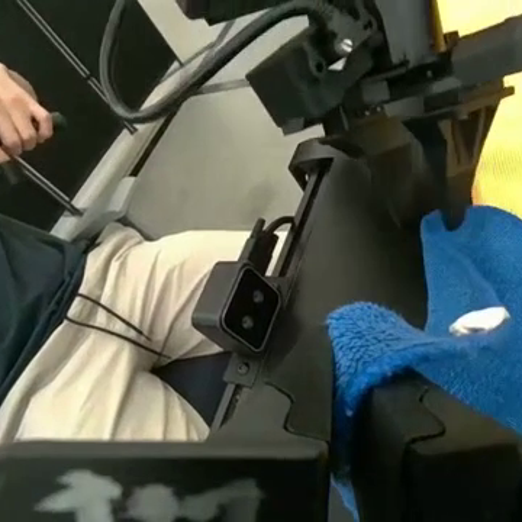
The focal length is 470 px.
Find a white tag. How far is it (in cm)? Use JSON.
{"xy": [480, 322], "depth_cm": 23.7}
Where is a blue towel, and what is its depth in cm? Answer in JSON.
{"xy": [379, 345], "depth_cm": 8.8}
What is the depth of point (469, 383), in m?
0.222
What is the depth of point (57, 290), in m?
0.774
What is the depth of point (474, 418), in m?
0.063
